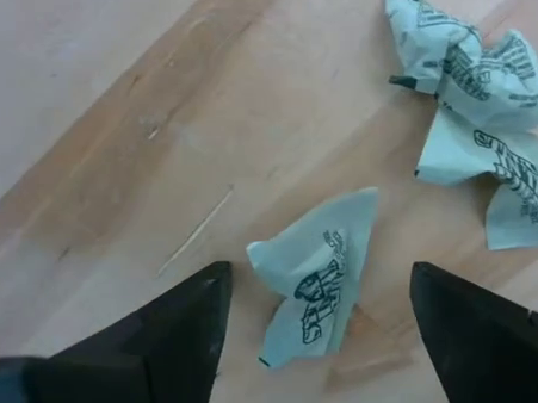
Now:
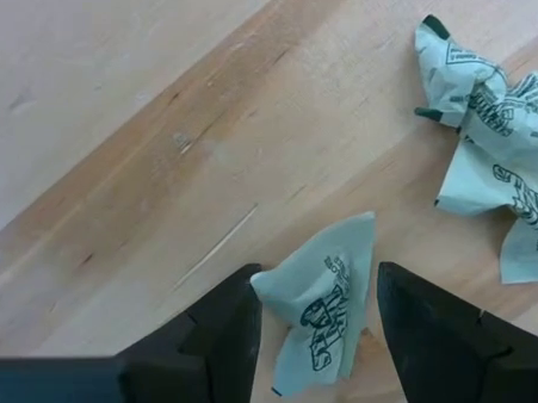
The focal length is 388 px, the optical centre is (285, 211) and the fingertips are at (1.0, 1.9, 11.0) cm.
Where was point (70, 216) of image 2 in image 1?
[41, 211]
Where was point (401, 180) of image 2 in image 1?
[379, 153]
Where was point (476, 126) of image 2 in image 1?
[453, 92]
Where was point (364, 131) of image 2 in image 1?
[338, 104]
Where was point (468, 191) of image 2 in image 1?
[448, 160]
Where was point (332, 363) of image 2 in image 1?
[322, 336]
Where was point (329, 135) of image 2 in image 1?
[302, 110]
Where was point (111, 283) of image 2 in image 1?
[92, 275]
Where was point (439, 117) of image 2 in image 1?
[414, 84]
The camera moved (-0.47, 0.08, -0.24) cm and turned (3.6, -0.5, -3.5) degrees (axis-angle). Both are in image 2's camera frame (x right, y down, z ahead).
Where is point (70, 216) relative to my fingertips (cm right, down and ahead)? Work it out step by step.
In image 1: (41, 211)
Lens distortion: small
Corrected for the turn = (41, 211) rotated by (-3.6, 0.5, 3.5) degrees = (45, 221)
Parallax in x = 45 - 70 = -25 px
Pixels from centre = 45 - 285 = -240 px
Depth = (focal length · move right - pixels from centre · move ahead) / parallax = (388 · (-0.47) - (-240) · (-0.24)) / (-25) = (-182.36 - 57.6) / (-25) = -239.96 / (-25) = 9.6 cm
Right of the camera = (x - centre x) · depth / focal length = (70 - 285) · 9.6 / 388 = -5.3 cm
Down from the camera = (y - centre y) · depth / focal length = (216 - 211) · 9.6 / 388 = 0.1 cm
From the fingertips = (right, down, depth) - fingertips = (-5.3, 0.1, 9.6) - (1.0, 1.9, 11.0) = (-6.3, -1.8, -1.4) cm
Between the fingers? no
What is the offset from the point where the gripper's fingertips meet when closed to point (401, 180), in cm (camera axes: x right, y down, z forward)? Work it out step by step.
In image 1: (379, 153)
Lens distortion: small
Corrected for the turn = (379, 153) rotated by (-3.6, 0.5, 3.5) degrees = (385, 184)
Parallax in x = 385 - 401 = -16 px
Pixels from centre = 385 - 285 = 100 px
Depth = (focal length · move right - pixels from centre · move ahead) / parallax = (388 · (-0.47) - 100 · (-0.24)) / (-16) = (-182.36 - (-24)) / (-16) = -158.36 / (-16) = 9.9 cm
Right of the camera = (x - centre x) · depth / focal length = (401 - 285) · 9.9 / 388 = 3.0 cm
Down from the camera = (y - centre y) · depth / focal length = (180 - 211) · 9.9 / 388 = -0.8 cm
From the fingertips = (right, down, depth) - fingertips = (3.0, -0.8, 9.9) - (1.0, 1.9, 11.0) = (2.0, -2.7, -1.1) cm
Between the fingers? no
